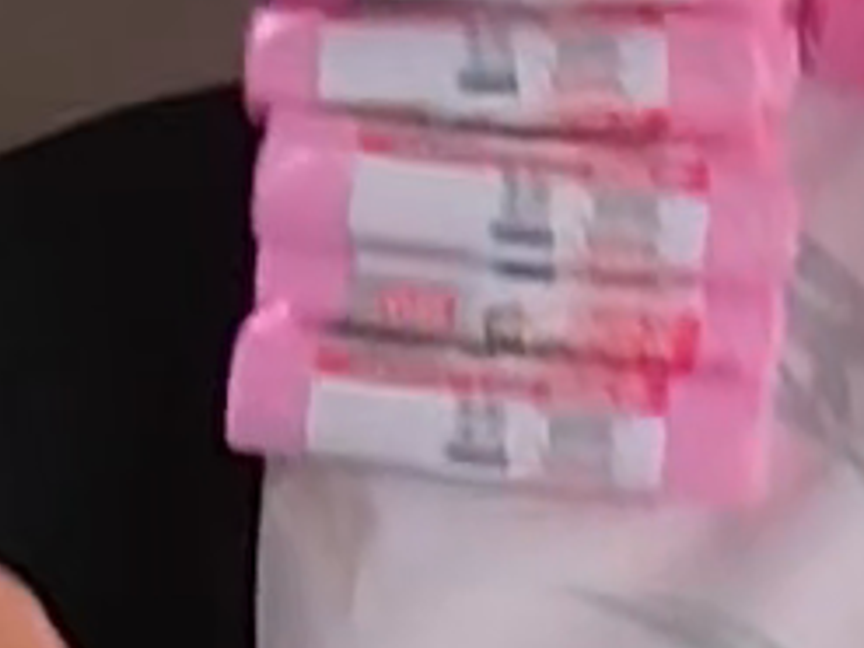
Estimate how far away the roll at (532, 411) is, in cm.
51.7
